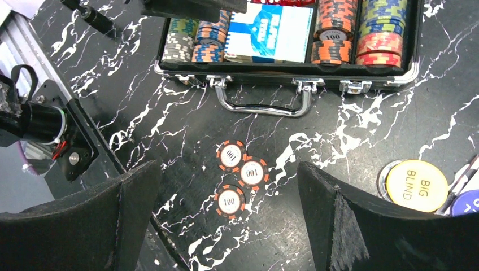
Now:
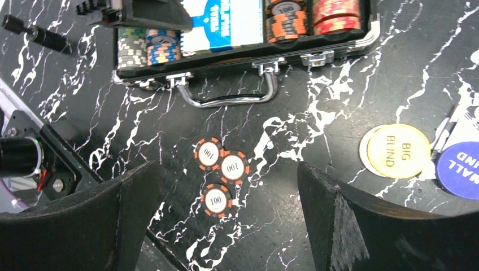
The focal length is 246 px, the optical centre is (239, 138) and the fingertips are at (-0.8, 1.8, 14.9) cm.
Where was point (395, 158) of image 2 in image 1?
[412, 192]
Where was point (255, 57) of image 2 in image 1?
[296, 74]
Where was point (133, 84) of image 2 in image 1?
[171, 77]
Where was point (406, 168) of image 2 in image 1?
[422, 204]
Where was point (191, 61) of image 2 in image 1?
[234, 66]
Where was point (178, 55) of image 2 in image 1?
[222, 58]
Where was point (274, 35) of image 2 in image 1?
[319, 58]
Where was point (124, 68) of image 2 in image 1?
[168, 60]
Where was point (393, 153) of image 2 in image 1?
[412, 188]
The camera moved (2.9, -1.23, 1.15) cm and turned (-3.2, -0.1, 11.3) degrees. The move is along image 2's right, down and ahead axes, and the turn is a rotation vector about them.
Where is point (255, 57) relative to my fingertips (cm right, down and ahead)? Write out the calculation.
In image 1: (296, 74)
Lens distortion: small
Corrected for the turn = (296, 74) rotated by (3.2, 0.1, -11.3) degrees = (282, 49)
Parallax in x = 282 − 255 = 27 px
Pixels from centre = 282 − 239 = 43 px
Depth = (focal length × move right − pixels from centre × move ahead) ÷ parallax = (246 × 2.9 − 43 × 1.15) ÷ 27 = (713.4 − 49.45) ÷ 27 = 663.95 ÷ 27 = 24.6 cm
Right of the camera = (x − centre x) × depth ÷ focal length = (255 − 239) × 24.6 ÷ 246 = 1.6 cm
Down from the camera = (y − centre y) × depth ÷ focal length = (57 − 138) × 24.6 ÷ 246 = -8.1 cm
Offset = (right, down, depth) − fingertips = (1.6, -8.1, 24.6) − (-0.8, 1.8, 14.9) = (2.4, -9.9, 9.7) cm
Between the fingers? no
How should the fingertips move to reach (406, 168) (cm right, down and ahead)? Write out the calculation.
In image 1: (422, 204)
Lens distortion: small
Corrected for the turn = (422, 204) rotated by (3.2, 0.1, -11.3) degrees = (429, 153)
Parallax in x = 429 − 406 = 23 px
Pixels from centre = 429 − 239 = 190 px
Depth = (focal length × move right − pixels from centre × move ahead) ÷ parallax = (246 × 2.9 − 190 × 1.15) ÷ 23 = (713.4 − 218.5) ÷ 23 = 494.9 ÷ 23 = 21.5 cm
Right of the camera ≈ 14.8 cm
Down from the camera ≈ 2.7 cm
Offset = (right, down, depth) − fingertips = (14.8, 2.7, 21.5) − (-0.8, 1.8, 14.9) = (15.6, 0.9, 6.6) cm
Between the fingers? no
